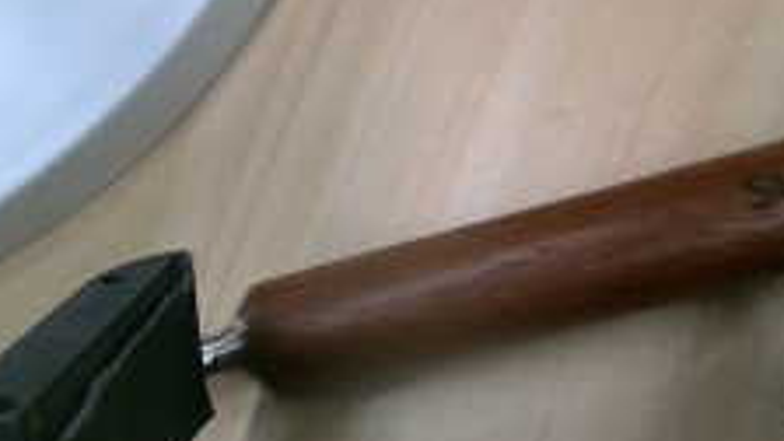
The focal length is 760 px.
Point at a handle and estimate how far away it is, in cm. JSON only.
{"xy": [666, 232], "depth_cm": 10.4}
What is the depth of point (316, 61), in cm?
13.2
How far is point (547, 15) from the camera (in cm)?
12.8
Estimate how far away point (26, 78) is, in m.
0.128
